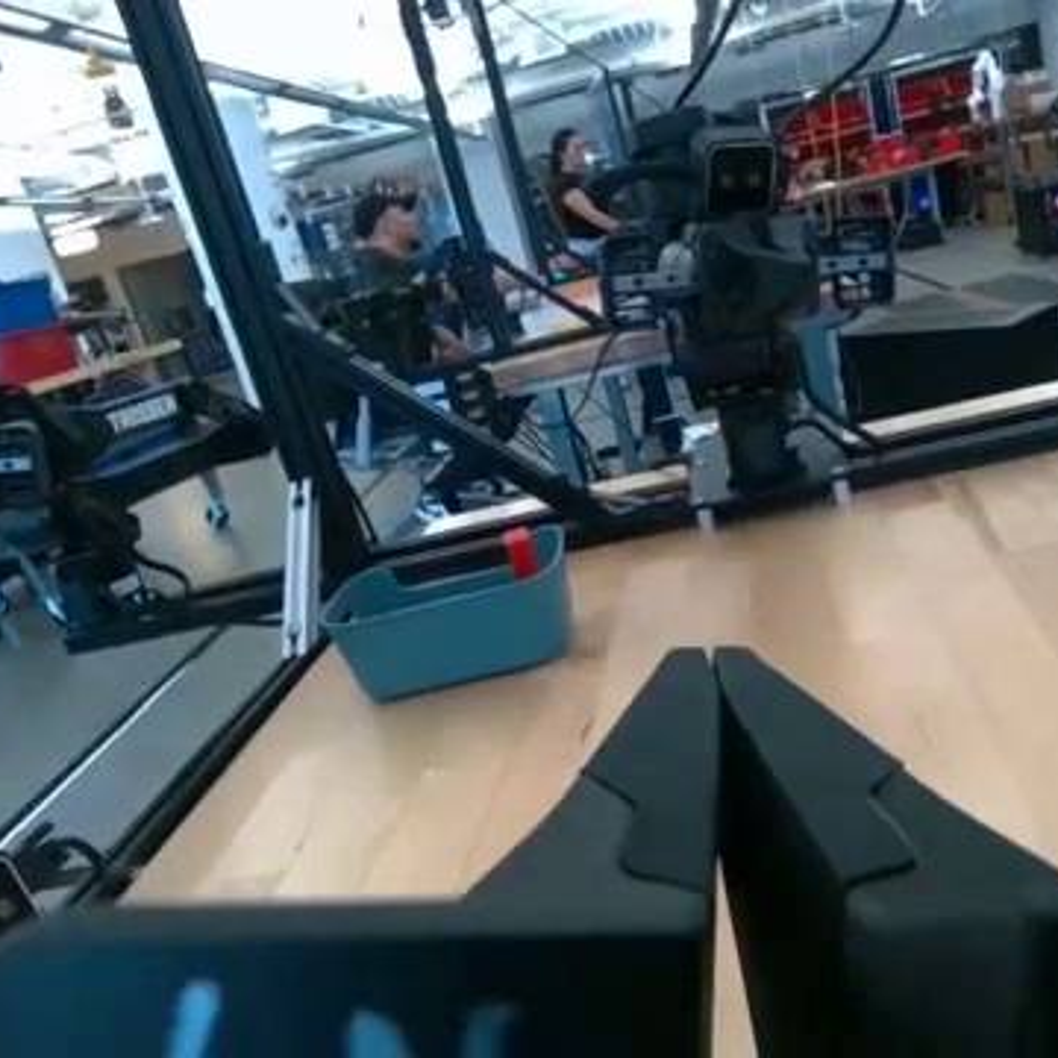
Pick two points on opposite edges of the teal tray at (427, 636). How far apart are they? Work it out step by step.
Actual span ≈ 14.4 cm
Opposite edges: (333, 646), (567, 589)
Span in the image = √((567 − 333)² + (646 − 589)²) = 241 px
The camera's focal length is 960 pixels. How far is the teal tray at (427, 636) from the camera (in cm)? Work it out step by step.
Depth = focal length × actual span / span in the image = 960 × 14.4 / 241 = 57.4 cm
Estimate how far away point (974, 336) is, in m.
2.401
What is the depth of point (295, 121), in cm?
456.7
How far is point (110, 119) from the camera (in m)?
4.509
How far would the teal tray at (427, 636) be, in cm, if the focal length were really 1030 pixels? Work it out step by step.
Depth = focal length × actual span / span in the image = 1030 × 14.4 / 241 = 61.5 cm
